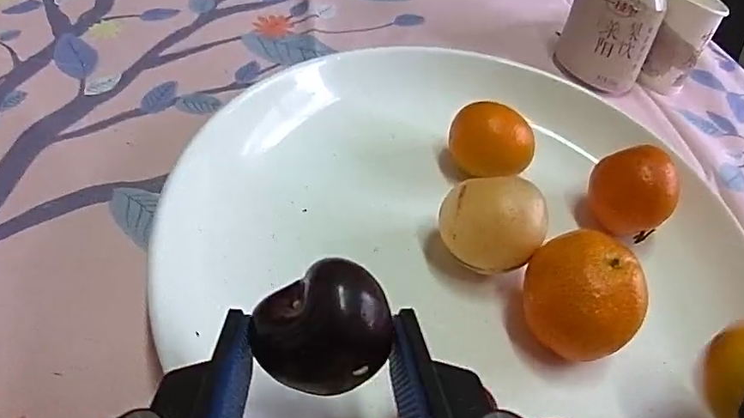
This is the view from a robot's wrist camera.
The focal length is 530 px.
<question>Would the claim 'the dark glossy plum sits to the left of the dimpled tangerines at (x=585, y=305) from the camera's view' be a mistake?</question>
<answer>no</answer>
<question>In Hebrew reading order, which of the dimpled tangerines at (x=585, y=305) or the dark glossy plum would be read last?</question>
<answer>the dark glossy plum</answer>
